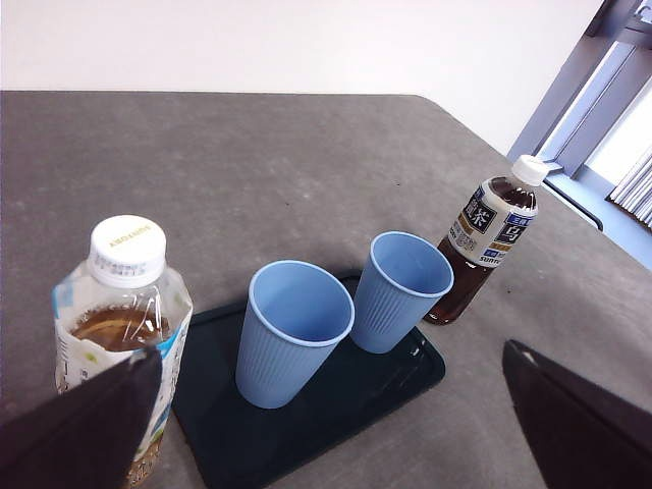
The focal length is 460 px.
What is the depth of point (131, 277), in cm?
19.9
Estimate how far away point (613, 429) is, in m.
0.079
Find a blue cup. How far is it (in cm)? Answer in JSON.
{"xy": [405, 274], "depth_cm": 47.6}
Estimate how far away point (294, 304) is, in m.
0.399
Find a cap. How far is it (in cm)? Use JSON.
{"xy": [127, 243], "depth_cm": 19.8}
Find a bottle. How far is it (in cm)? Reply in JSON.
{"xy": [501, 209], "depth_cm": 43.5}
